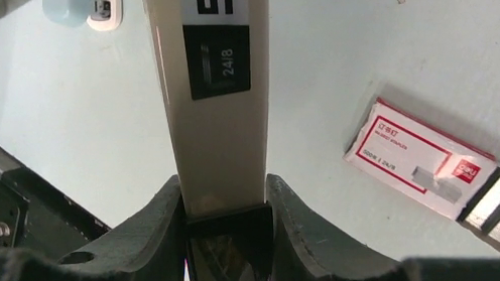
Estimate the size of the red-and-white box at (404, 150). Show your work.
Real size ≈ 6.5 cm
Edge pixels: (362, 128), (476, 190)
Apparent size = √((476 − 362)² + (190 − 128)²) = 130 px
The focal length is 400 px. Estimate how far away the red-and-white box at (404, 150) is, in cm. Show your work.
Distance = focal length × real size ÷ apparent size = 400 × 6.5 ÷ 130 = 20.0 cm
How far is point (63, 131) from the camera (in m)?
0.345
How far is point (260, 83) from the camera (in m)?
0.100
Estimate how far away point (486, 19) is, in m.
0.195
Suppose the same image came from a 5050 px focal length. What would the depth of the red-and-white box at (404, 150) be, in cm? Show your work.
Distance = focal length × real size ÷ apparent size = 5050 × 6.5 ÷ 130 = 252.5 cm
